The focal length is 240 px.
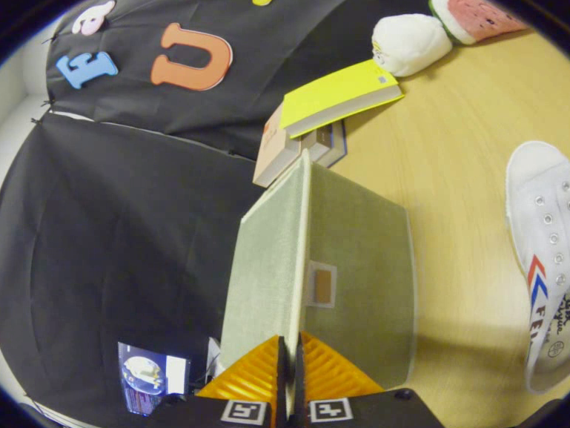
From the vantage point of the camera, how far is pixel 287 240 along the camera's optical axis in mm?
190

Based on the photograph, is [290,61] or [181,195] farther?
[181,195]

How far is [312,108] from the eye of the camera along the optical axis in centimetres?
44.1

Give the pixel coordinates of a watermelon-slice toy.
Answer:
[474,15]

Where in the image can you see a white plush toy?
(409, 42)

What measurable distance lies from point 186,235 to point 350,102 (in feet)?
2.681

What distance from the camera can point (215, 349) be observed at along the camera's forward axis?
77.0 cm

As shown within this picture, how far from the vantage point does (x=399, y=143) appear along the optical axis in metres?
0.359

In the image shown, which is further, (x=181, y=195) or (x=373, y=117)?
(x=181, y=195)

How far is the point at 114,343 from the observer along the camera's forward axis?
0.673 m

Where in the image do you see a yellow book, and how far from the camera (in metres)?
(339, 96), 0.408 metres

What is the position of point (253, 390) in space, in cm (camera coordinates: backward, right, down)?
(-7.4, -1.4, 8.5)

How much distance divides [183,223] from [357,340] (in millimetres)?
900

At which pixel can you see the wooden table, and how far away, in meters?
(453, 147), 0.254 meters

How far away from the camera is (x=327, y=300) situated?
0.553 feet

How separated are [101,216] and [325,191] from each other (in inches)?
39.70

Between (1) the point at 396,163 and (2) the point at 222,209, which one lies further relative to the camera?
(2) the point at 222,209

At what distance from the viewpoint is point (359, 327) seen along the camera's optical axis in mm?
173

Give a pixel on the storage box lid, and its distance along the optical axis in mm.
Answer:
[362, 259], 205 mm

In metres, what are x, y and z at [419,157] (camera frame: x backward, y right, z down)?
(-0.311, 0.201, -0.103)

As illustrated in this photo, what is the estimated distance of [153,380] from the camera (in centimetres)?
54.0

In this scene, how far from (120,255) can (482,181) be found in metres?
1.111
